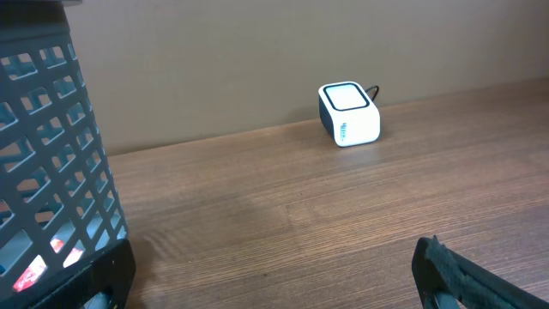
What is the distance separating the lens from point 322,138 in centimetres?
56.2

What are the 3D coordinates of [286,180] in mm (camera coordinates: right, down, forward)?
(18, 41, 448)

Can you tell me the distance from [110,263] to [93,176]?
0.718 ft

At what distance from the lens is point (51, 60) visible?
0.21 meters

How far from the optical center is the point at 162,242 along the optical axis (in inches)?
14.01

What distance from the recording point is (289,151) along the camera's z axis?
1.739 ft

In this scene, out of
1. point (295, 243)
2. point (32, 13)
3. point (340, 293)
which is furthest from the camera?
point (295, 243)

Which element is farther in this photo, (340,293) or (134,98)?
(134,98)

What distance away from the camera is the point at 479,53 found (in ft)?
2.19

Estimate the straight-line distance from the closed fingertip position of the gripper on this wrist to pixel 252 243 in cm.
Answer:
25.6

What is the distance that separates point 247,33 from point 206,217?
37.0 cm

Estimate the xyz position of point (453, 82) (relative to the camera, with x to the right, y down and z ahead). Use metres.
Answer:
(0.447, -0.181, 0.689)

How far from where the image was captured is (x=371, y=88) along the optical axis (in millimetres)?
658

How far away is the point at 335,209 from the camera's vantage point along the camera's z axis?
37.6 centimetres

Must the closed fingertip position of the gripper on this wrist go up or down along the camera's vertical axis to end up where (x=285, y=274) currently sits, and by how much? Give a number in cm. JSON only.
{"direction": "down", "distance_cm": 9.3}

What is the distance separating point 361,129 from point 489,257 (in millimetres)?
278

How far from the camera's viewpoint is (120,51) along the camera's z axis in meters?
0.53

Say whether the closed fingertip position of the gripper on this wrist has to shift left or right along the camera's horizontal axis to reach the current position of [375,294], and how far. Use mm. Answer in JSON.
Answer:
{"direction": "right", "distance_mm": 97}

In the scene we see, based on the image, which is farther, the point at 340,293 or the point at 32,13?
the point at 340,293

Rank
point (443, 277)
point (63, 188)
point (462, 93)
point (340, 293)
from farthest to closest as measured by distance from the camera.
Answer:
point (462, 93) → point (340, 293) → point (63, 188) → point (443, 277)

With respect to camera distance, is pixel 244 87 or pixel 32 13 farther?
pixel 244 87

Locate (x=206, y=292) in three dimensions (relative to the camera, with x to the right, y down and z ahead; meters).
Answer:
(-0.071, 0.142, 0.287)

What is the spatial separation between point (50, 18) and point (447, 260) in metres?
0.29

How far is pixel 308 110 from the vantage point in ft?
2.14

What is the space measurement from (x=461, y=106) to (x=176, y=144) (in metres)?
0.65

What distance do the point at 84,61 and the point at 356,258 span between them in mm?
580

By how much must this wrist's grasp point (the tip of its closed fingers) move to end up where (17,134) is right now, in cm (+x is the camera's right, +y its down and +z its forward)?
(-16.7, -4.7, 8.5)
